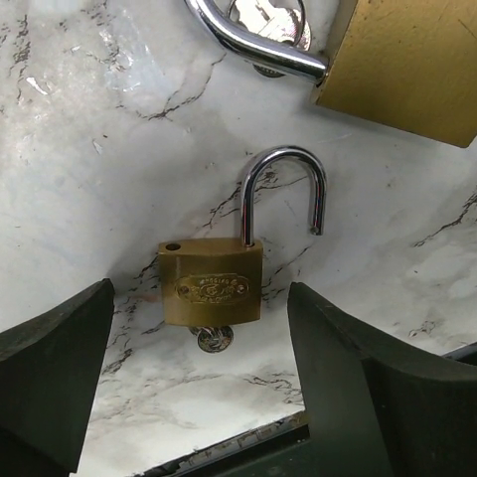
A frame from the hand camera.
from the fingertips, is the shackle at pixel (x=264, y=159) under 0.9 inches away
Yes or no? no
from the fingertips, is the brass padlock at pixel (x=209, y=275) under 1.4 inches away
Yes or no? yes
